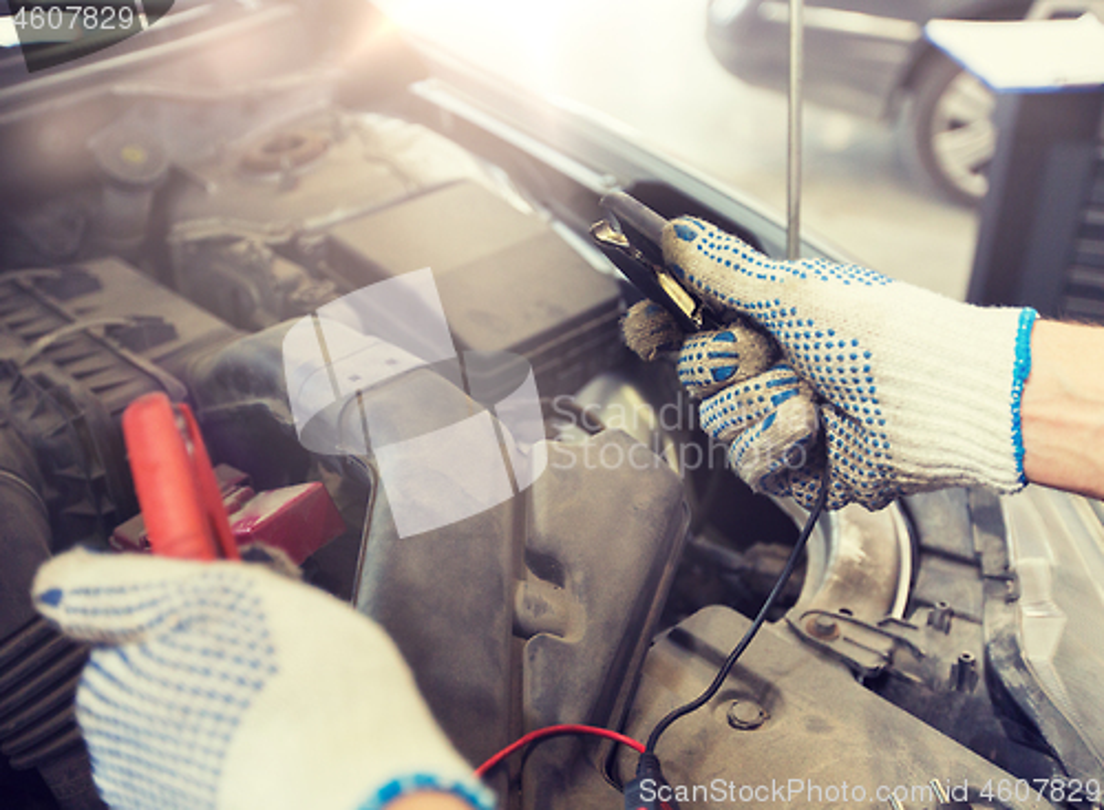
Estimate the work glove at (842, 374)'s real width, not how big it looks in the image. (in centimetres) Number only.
11.5
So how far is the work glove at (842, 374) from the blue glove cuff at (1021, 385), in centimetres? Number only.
8.1
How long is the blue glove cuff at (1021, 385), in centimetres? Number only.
8.2
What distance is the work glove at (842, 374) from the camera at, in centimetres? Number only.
51.3
